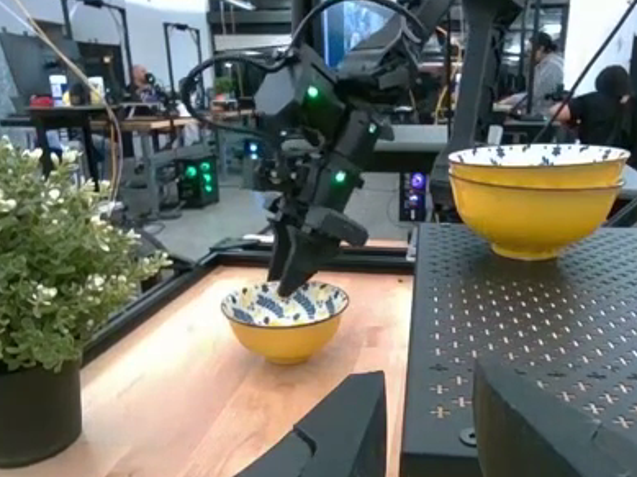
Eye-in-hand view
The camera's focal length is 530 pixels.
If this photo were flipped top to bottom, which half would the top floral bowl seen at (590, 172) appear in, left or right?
right
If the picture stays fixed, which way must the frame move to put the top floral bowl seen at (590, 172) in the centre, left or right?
right
